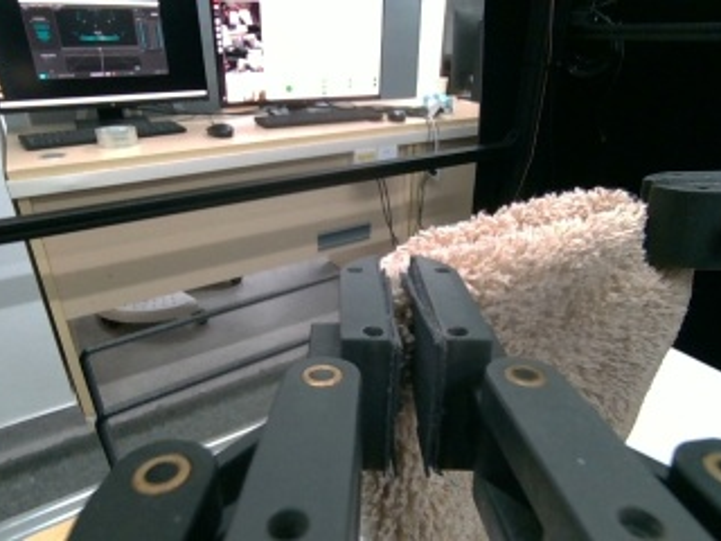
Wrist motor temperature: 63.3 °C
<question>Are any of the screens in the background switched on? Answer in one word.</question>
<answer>Yes</answer>
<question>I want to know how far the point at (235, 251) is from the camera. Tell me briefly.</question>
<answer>From the viewpoint of this photo, the point at (235, 251) is 1.48 m away.</answer>
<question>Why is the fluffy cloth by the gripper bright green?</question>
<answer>It isn't green; it's beige.</answer>
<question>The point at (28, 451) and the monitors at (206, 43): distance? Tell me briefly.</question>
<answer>The distance from the point at (28, 451) to the monitors at (206, 43) is 1.29 m.</answer>
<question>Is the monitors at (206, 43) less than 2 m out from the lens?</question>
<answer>Yes.</answer>
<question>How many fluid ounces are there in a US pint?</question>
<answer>There are 16 US fluid ounces in a US pint.</answer>
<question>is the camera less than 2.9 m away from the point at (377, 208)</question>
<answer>Yes.</answer>
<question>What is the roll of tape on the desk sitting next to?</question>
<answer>The roll of tape is next to a black keyboard.</answer>
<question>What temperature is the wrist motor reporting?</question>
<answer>63.3 °C</answer>
